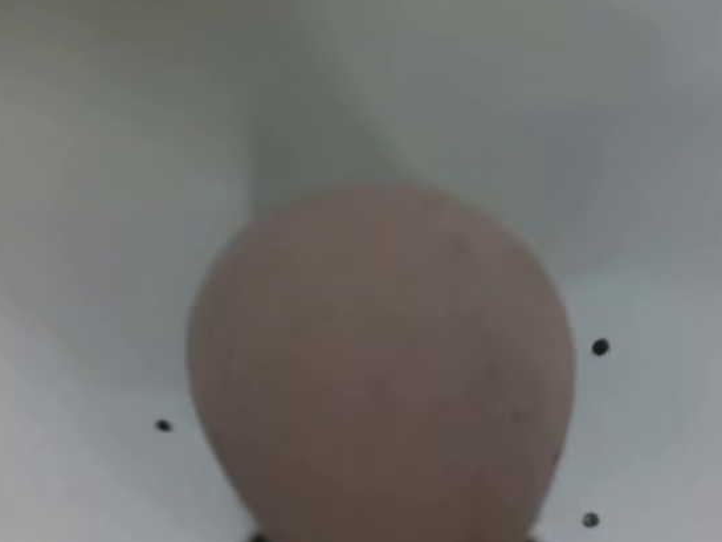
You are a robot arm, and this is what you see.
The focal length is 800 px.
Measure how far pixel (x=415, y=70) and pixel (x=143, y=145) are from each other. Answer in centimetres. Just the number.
4.3

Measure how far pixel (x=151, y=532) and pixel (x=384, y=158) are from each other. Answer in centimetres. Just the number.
7.5

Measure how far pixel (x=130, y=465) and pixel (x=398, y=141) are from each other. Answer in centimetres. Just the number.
7.0

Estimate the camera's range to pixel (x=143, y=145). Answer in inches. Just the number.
5.0

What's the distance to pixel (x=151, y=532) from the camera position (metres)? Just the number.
0.138

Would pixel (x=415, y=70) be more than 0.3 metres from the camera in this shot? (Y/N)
N.

